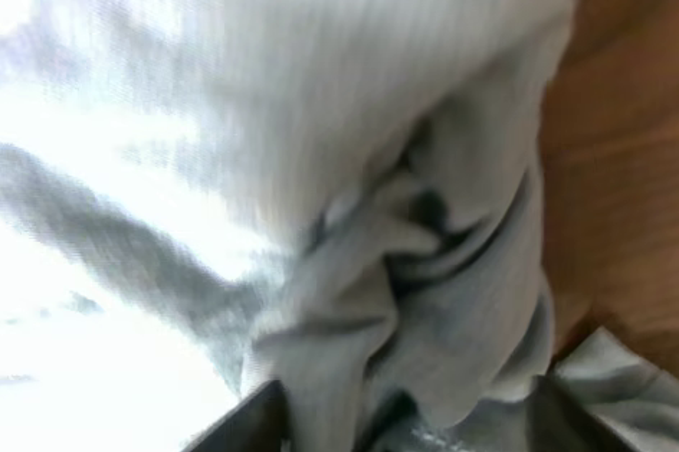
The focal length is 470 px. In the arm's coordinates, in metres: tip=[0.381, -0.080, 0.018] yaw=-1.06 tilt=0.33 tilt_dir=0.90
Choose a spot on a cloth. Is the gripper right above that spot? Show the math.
Cloth: pixel (246, 187)
Where the gripper would land: (406, 406)
Gap right in the image ≈ -0.035 m
Gap up in the image ≈ 0.046 m
Image right, in the arm's axes = (cos(yaw), sin(yaw)) = (cos(-1.06), sin(-1.06)) = (0.489, -0.872)
Image up, in the arm's axes = (-sin(yaw), cos(yaw)) = (0.872, 0.489)
Move = gap right × image right + gap up × image up = -0.035 × (0.489, -0.872) + 0.046 × (0.872, 0.489) = (0.023, 0.053) m
Goal = tip + move = (0.381, -0.080) + (0.023, 0.053) = (0.404, -0.027) m
Distance to move = √(0.023² + 0.053²) = 0.058 m
Lined up (within 0.02 m)? 0.058 ≥ 0.02, so no
